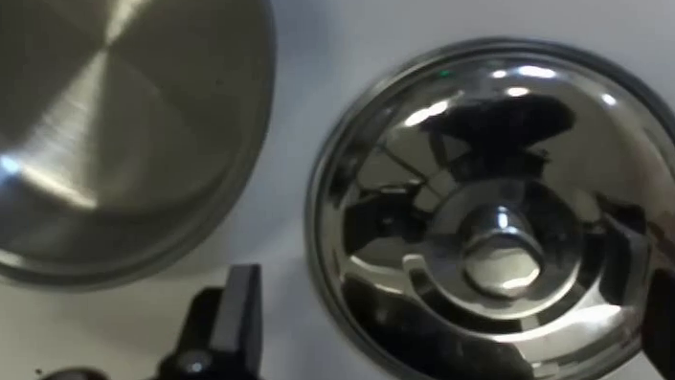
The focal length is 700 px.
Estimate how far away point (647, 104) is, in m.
0.159
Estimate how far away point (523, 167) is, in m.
0.166
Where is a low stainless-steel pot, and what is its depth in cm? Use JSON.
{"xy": [38, 27], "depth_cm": 17.6}
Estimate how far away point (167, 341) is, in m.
0.204
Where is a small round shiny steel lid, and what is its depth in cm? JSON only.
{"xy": [506, 188], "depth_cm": 16.8}
